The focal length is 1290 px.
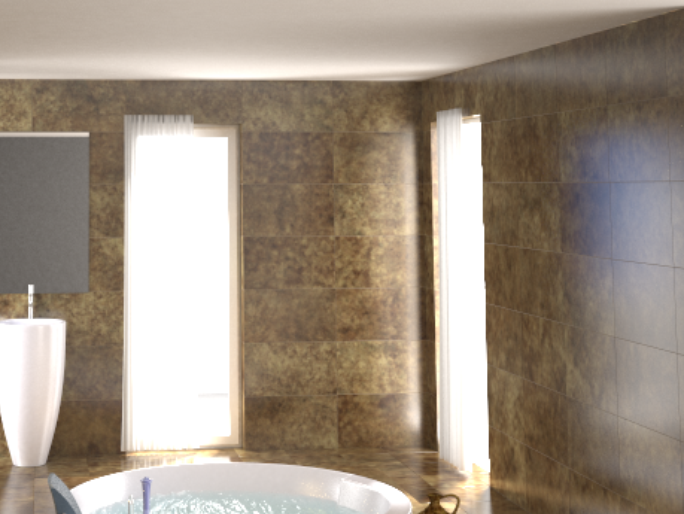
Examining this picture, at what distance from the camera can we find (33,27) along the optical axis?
223 inches

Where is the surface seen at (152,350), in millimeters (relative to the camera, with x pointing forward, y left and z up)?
(8691, 1266, -621)

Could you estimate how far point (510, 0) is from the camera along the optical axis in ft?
16.8

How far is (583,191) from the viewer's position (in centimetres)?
652

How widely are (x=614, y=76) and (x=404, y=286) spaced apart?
10.8ft

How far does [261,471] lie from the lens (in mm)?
7505

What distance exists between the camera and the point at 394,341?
9117 millimetres

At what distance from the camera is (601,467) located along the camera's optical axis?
6.50m

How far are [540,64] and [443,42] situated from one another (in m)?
0.65

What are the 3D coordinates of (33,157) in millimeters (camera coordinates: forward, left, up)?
(8478, 2062, 656)

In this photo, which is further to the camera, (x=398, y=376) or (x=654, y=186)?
(x=398, y=376)

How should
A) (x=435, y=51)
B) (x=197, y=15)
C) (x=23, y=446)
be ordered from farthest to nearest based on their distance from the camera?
(x=23, y=446)
(x=435, y=51)
(x=197, y=15)

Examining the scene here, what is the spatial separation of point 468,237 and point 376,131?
3.11 feet

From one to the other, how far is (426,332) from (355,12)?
410 centimetres

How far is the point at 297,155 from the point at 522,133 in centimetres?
208

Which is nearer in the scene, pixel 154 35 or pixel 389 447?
pixel 154 35

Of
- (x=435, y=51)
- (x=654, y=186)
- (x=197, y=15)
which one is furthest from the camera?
(x=435, y=51)

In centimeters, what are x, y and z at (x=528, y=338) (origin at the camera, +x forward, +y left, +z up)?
(733, -100, -42)

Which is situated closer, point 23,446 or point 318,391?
point 23,446

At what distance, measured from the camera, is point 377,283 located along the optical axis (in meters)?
9.07

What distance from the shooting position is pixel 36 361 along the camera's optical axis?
8.14 m

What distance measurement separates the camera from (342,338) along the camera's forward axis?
9.04m

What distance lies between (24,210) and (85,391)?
1265mm
